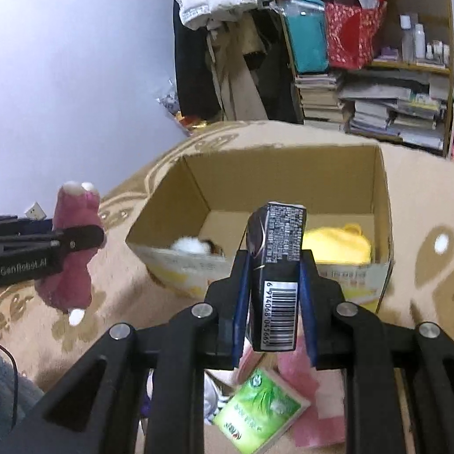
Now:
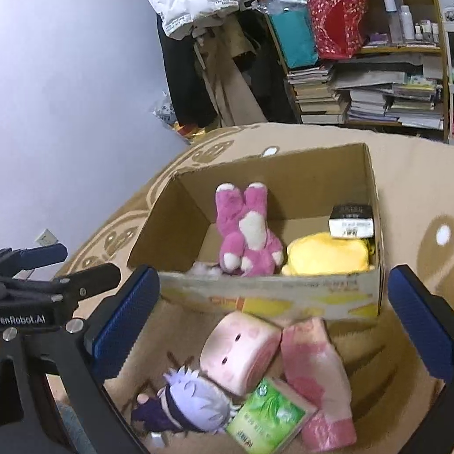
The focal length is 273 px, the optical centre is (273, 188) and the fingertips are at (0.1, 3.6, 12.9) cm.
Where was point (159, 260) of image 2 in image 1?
[157, 239]
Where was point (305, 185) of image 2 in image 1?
[314, 179]
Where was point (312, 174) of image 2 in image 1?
[323, 169]
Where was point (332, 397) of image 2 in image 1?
[326, 392]
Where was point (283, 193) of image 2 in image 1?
[290, 185]
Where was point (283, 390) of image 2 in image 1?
[277, 381]
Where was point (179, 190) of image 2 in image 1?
[184, 172]
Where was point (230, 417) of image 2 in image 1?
[217, 408]
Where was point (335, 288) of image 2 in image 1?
[343, 279]
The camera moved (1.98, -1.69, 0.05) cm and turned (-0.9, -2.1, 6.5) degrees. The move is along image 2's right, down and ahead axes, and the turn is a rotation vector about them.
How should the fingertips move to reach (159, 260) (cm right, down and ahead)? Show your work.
Match in image 1: (157, 239)
Lens distortion: too large to triangulate
Estimated depth ≈ 29.4 cm
Right of the camera ≈ -13.4 cm
Down from the camera ≈ 8.4 cm
Offset = (right, down, depth) - fingertips = (-13.4, 8.4, 29.4) - (0.1, 3.6, 12.9) = (-13.5, 4.8, 16.5) cm
Between the fingers? no
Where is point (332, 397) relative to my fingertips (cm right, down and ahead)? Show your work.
Match in image 1: (326, 392)
Lens distortion: too large to triangulate
Estimated depth ≈ 18.0 cm
Right of the camera ≈ 5.0 cm
Down from the camera ≈ 18.0 cm
Offset = (right, down, depth) - fingertips = (5.0, 18.0, 18.0) - (0.1, 3.6, 12.9) = (4.9, 14.4, 5.1) cm
Between the fingers? no
